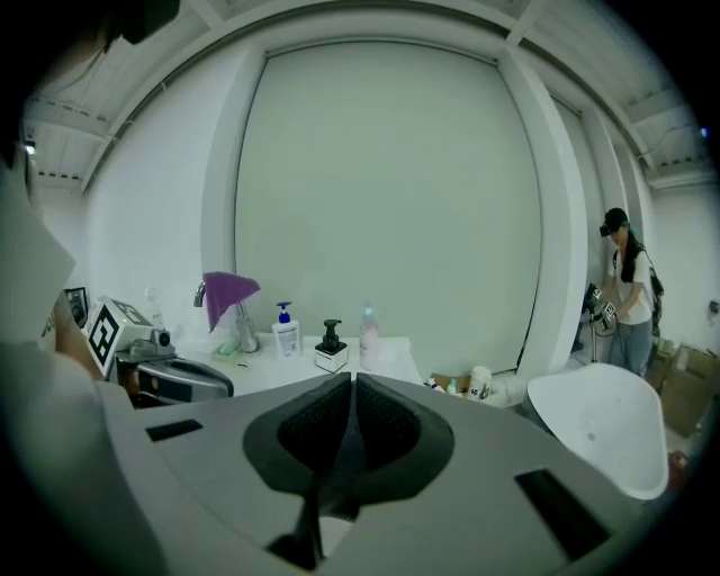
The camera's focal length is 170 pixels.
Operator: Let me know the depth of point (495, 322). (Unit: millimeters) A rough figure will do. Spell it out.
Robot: Six hundred eighty-two millimetres.
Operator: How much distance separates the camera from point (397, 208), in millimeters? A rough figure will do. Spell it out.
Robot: Six hundred nineteen millimetres.
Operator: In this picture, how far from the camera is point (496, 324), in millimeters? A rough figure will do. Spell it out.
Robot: Six hundred eighty-three millimetres.
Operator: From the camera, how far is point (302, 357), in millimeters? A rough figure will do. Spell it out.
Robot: Four hundred seventy-two millimetres.
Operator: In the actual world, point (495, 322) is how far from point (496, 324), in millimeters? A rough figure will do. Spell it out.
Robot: Sixteen millimetres.
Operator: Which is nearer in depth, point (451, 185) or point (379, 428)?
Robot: Point (379, 428).
